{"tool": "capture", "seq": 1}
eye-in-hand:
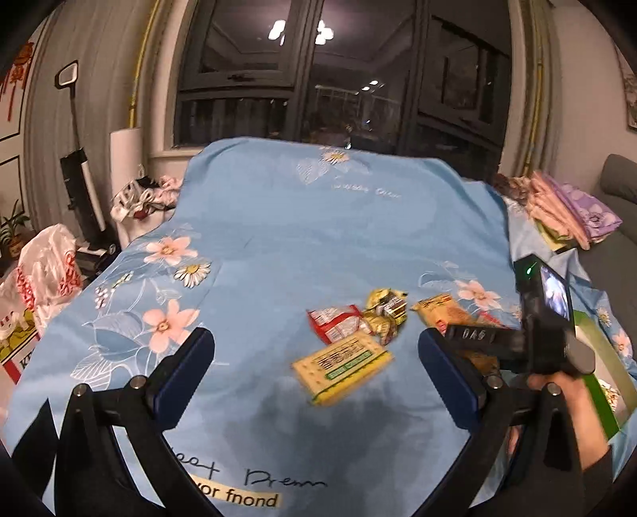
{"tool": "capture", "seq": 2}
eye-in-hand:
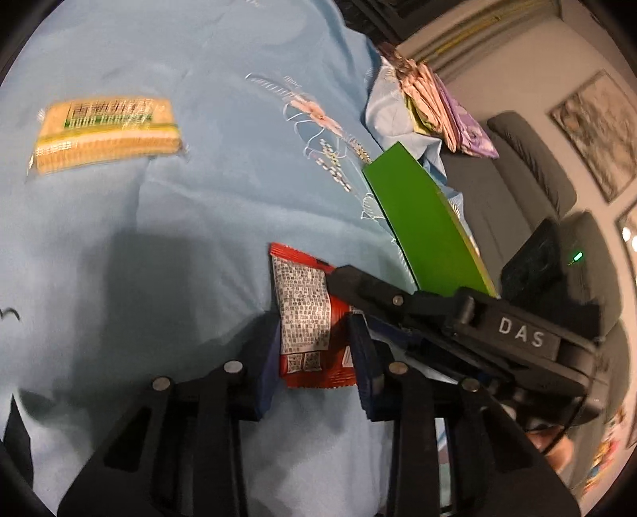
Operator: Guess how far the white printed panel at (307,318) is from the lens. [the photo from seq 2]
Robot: ~119 millimeters
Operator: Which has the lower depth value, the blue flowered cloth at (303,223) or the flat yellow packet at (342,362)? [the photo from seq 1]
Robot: The flat yellow packet
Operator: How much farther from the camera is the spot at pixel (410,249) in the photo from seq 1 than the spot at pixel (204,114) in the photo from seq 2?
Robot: 360 millimeters
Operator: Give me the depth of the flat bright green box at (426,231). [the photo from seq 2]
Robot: ~260 millimeters
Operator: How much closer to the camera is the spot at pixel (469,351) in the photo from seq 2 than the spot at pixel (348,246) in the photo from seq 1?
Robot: 416 millimeters
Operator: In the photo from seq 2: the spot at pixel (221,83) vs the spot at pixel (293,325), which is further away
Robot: The spot at pixel (221,83)
